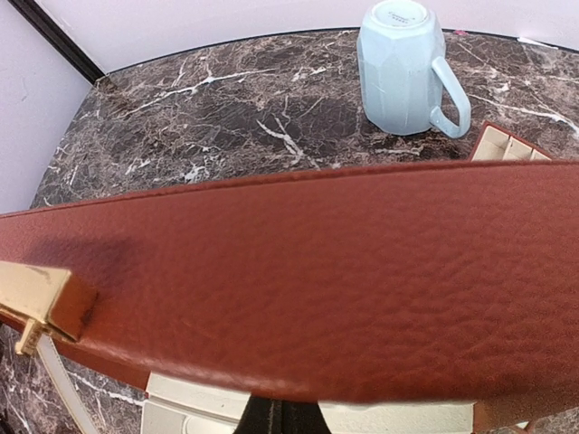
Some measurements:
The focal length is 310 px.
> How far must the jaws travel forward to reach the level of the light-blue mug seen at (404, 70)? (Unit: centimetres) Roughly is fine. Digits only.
17
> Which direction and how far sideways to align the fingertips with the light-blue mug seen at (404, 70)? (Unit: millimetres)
right: 94
